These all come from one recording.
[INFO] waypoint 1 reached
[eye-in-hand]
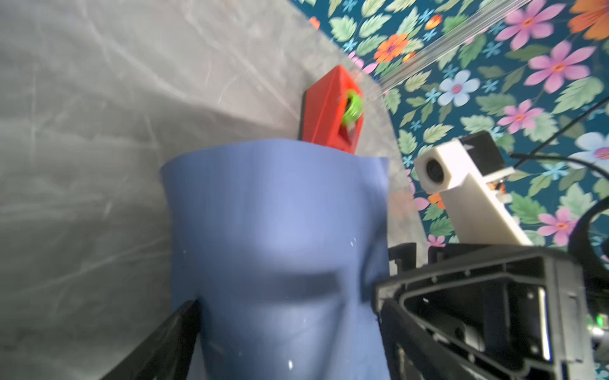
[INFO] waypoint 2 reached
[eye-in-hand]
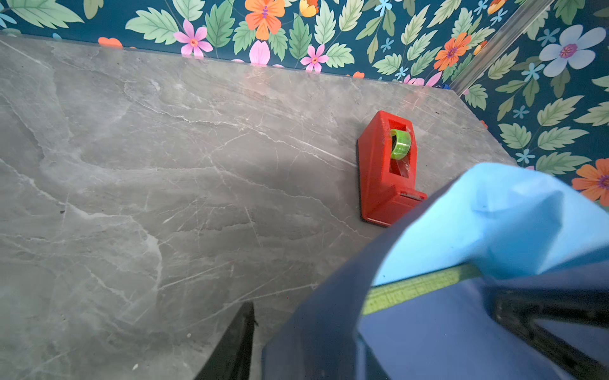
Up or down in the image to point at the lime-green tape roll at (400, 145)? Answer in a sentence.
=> As shown by the wrist cam, the gripper reaches the lime-green tape roll at (400, 145) in aim by moving up.
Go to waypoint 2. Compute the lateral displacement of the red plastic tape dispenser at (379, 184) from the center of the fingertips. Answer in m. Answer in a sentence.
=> The off-center distance of the red plastic tape dispenser at (379, 184) from the gripper centerline is 0.116 meters to the right.
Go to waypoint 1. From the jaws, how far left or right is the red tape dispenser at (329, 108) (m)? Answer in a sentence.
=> Laterally, the red tape dispenser at (329, 108) lies away from the gripper tips by 0.050 meters to the right.
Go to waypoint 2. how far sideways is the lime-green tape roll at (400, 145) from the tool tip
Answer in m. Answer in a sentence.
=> Laterally, the lime-green tape roll at (400, 145) lies away from the gripper tips by 0.150 meters to the right.
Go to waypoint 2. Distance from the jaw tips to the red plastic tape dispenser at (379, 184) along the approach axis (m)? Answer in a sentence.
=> For the fingertips to be even with the red plastic tape dispenser at (379, 184), the arm must advance 0.189 meters.
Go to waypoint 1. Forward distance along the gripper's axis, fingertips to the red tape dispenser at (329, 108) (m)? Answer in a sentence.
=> In the gripper's forward direction, the gap from the tips to the red tape dispenser at (329, 108) measures 0.224 meters.
